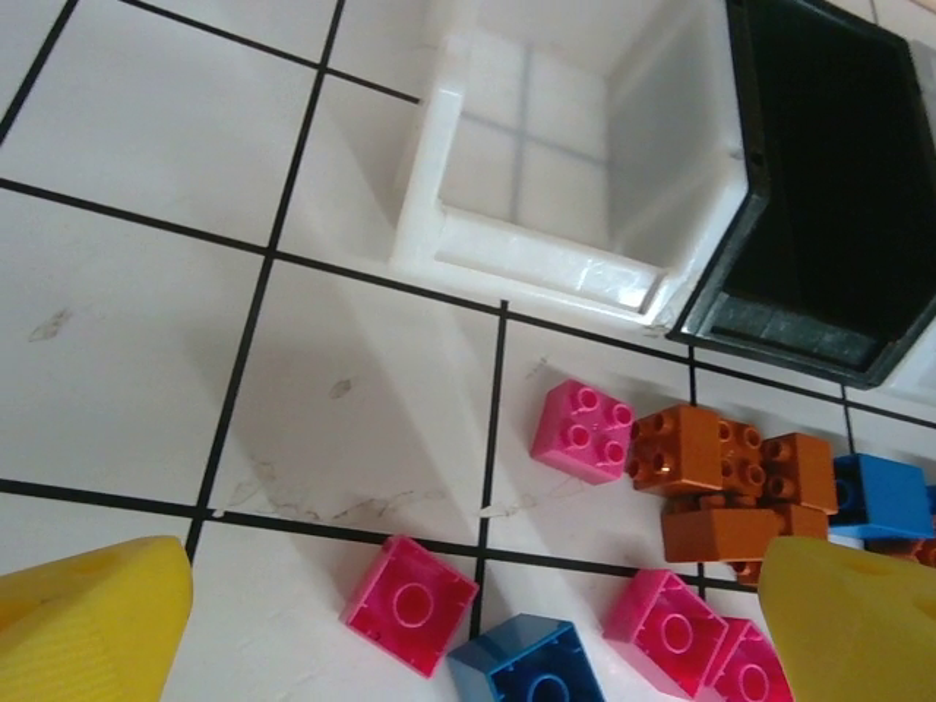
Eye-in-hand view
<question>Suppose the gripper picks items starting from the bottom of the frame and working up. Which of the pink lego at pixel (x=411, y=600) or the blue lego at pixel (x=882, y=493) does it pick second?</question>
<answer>The blue lego</answer>
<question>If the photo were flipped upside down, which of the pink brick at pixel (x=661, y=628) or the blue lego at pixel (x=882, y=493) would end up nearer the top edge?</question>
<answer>The pink brick</answer>
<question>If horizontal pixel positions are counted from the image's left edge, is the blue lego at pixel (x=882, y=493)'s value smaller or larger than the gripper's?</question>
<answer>Larger</answer>
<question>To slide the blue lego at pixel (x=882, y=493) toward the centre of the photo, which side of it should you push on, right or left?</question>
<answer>Right</answer>
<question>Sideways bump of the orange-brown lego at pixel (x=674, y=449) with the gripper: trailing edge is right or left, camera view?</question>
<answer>Left</answer>
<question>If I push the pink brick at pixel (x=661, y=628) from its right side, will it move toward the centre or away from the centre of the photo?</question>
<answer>Toward the centre</answer>
